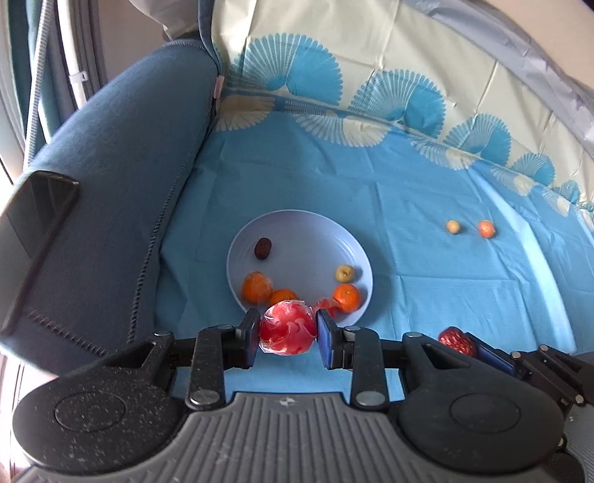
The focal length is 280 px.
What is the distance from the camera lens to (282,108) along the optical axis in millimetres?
623

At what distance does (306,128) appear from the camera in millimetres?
605

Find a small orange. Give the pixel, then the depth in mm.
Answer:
(486,229), 512 mm

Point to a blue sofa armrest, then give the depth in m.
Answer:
[120, 191], 0.262 m

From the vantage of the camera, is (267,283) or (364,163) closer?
(267,283)

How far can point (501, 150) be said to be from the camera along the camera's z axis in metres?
0.678

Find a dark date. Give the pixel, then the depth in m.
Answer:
[262,248], 0.382 m

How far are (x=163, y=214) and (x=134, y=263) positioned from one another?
0.102m

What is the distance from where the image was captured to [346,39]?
0.510 m

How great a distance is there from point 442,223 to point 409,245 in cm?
12.3

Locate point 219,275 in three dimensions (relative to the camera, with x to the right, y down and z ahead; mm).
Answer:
(-102, 44, 358)

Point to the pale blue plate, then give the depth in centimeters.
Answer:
(309, 232), 42.2 centimeters

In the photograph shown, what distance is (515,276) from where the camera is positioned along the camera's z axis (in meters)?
0.471

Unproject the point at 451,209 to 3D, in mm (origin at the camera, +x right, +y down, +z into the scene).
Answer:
(339, -70, 548)

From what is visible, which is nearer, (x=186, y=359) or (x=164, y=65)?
(x=186, y=359)

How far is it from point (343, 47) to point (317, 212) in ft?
1.308

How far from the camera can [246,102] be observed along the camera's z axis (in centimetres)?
60.6

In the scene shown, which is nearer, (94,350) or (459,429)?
(459,429)

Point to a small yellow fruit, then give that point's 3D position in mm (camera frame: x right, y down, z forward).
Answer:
(344, 273), at (65, 44, 381)

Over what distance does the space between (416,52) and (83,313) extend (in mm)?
775

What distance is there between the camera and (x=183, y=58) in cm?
44.7

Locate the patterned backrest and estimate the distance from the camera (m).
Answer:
(373, 69), 0.557 m

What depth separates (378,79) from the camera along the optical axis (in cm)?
57.3
